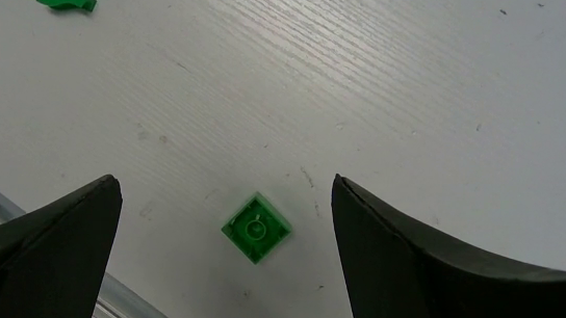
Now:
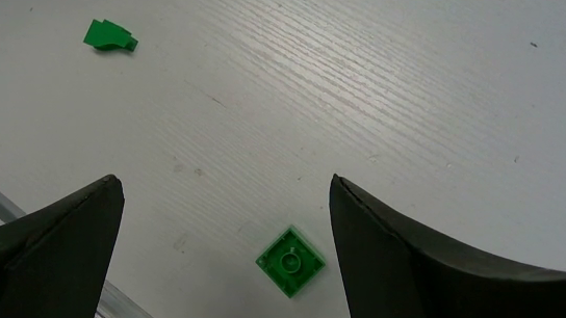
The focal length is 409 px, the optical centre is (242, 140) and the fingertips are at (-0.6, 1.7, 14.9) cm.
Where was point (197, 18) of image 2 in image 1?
out of view
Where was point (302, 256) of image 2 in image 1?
[267, 223]
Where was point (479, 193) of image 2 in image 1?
[441, 161]
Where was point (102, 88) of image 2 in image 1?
[59, 51]
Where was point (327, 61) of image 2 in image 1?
[295, 25]
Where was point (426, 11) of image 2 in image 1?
out of view
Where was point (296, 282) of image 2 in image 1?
[261, 248]
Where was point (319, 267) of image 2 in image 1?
[284, 234]
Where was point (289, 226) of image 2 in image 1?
[255, 194]
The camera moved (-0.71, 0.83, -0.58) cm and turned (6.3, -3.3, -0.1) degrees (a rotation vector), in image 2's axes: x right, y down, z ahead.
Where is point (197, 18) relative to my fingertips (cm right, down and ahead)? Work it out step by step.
In image 1: out of view, so can't triangulate
Depth by eye ~ 29.8 cm
Right of the camera = (x - centre x) * depth / focal length = (197 - 242) * 29.8 / 409 = -3.3 cm
Down from the camera = (y - centre y) * depth / focal length = (18 - 140) * 29.8 / 409 = -8.9 cm
Offset = (right, down, depth) - fingertips = (-3.3, -8.9, 29.8) - (-0.6, 1.7, 14.9) = (-2.7, -10.6, 14.9) cm
Would the fingertips close on that exact spot? no
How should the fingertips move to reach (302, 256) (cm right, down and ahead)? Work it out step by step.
In image 1: (267, 223)
Lens distortion: small
Without the rotation = (267, 223) rotated by (-6.3, 3.3, 0.1) degrees = (292, 272)
Disparity in y = 272 - 256 = 16 px
Pixels from centre = 272 - 140 = 132 px
Depth = (focal length * move down - pixels from centre * move ahead) / disparity = (409 * 0.83 - 132 * (-0.58)) / 16 = (339.47 - (-76.56)) / 16 = 416.03 / 16 = 26.0 cm
Right of the camera = (x - centre x) * depth / focal length = (302 - 242) * 26.0 / 409 = 3.8 cm
Down from the camera = (y - centre y) * depth / focal length = (256 - 140) * 26.0 / 409 = 7.4 cm
Offset = (right, down, depth) - fingertips = (3.8, 7.4, 26.0) - (-0.6, 1.7, 14.9) = (4.4, 5.7, 11.1) cm
Would the fingertips close on that exact spot? no
